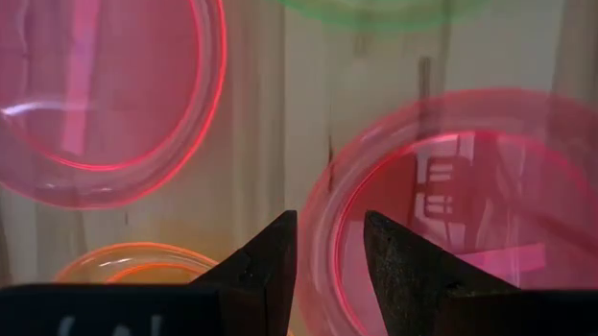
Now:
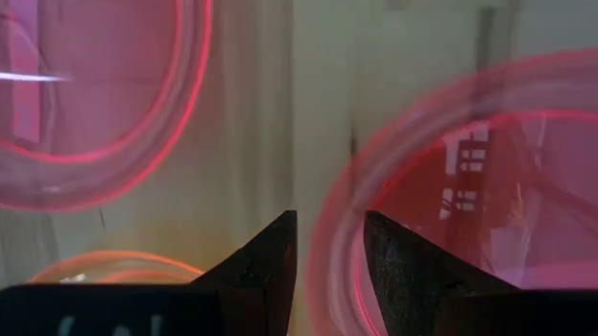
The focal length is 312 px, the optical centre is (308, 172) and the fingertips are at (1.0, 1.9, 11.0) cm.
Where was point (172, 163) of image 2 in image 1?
[187, 172]
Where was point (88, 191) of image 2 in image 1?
[117, 194]
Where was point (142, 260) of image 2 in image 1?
[160, 251]
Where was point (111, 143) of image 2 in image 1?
[139, 156]
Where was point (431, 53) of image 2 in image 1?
[386, 86]
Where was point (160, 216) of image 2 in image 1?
[176, 214]
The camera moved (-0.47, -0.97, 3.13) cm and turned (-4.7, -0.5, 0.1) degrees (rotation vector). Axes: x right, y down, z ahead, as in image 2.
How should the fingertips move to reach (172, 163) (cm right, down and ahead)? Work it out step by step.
Match in image 1: (187, 172)
Lens distortion: small
Without the rotation = (187, 172) rotated by (4.7, 0.5, -0.1) degrees = (190, 147)
Shift in x = 190 - 172 = 18 px
Pixels from centre = 190 - 308 = -118 px
Depth = (focal length * move right - pixels from centre * move ahead) / shift = (312 * (-0.47) - (-118) * 3.13) / 18 = (-146.64 - (-369.34)) / 18 = 222.7 / 18 = 12.4 cm
Right of the camera = (x - centre x) * depth / focal length = (172 - 308) * 12.4 / 312 = -5.4 cm
Down from the camera = (y - centre y) * depth / focal length = (163 - 172) * 12.4 / 312 = -0.4 cm
From the fingertips = (right, down, depth) - fingertips = (-5.4, -0.4, 12.4) - (1.0, 1.9, 11.0) = (-6.4, -2.3, 1.4) cm
Between the fingers? no
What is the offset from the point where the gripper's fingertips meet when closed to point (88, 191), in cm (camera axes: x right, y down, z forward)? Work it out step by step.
Match in image 1: (117, 194)
Lens distortion: small
Without the rotation = (117, 194) rotated by (4.7, 0.5, -0.1) degrees = (121, 169)
Shift in x = 121 - 88 = 33 px
Pixels from centre = 121 - 308 = -187 px
Depth = (focal length * move right - pixels from centre * move ahead) / shift = (312 * (-0.47) - (-187) * 3.13) / 33 = (-146.64 - (-585.31)) / 33 = 438.67 / 33 = 13.3 cm
Right of the camera = (x - centre x) * depth / focal length = (88 - 308) * 13.3 / 312 = -9.4 cm
Down from the camera = (y - centre y) * depth / focal length = (191 - 172) * 13.3 / 312 = 0.8 cm
From the fingertips = (right, down, depth) - fingertips = (-9.4, 0.8, 13.3) - (1.0, 1.9, 11.0) = (-10.4, -1.1, 2.3) cm
Between the fingers? no
